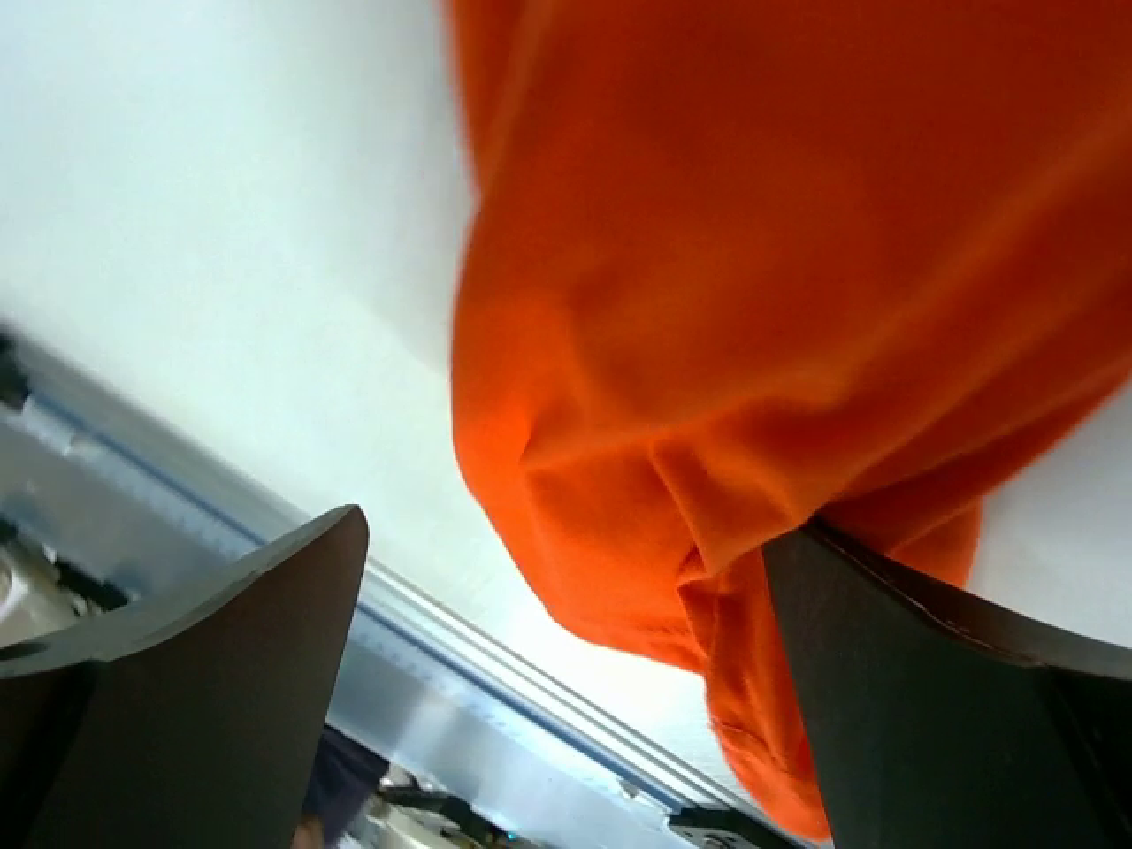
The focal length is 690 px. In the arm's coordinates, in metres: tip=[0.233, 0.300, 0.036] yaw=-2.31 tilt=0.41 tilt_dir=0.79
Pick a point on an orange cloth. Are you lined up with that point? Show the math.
Orange cloth: pixel (800, 255)
Going straight down, the gripper lands at: (561, 515)
Gap right in the image ≈ 0.032 m
Gap up in the image ≈ 0.069 m
Image right, in the arm's axes = (cos(yaw), sin(yaw)) = (cos(-2.31), sin(-2.31)) = (-0.674, -0.739)
Image up, in the arm's axes = (-sin(yaw), cos(yaw)) = (0.739, -0.674)
Move = gap right × image right + gap up × image up = 0.032 × (-0.674, -0.739) + 0.069 × (0.739, -0.674) = (0.029, -0.070) m
Goal = tip + move = (0.233, 0.300) + (0.029, -0.070) = (0.262, 0.230) m
Length of the move = √(0.029² + (-0.070)²) = 0.076 m
Lined up (within 0.02 m)? 0.076 ≥ 0.02, so no
